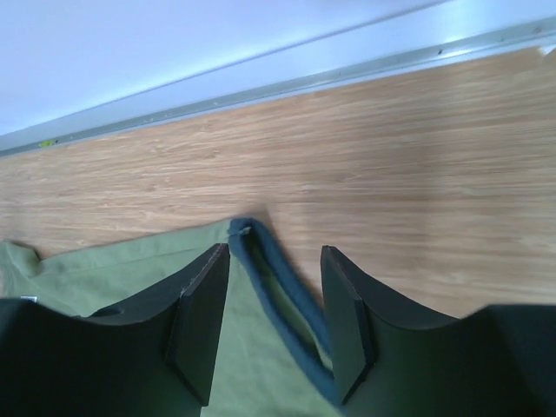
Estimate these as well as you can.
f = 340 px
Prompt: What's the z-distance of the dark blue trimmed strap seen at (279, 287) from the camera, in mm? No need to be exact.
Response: 214

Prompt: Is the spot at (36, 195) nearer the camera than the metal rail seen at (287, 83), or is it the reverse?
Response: metal rail seen at (287, 83)

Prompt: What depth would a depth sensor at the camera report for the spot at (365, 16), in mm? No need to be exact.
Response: 180

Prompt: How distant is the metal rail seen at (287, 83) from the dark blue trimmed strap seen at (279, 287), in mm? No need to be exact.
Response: 126

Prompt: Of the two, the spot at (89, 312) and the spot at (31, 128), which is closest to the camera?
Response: spot at (89, 312)

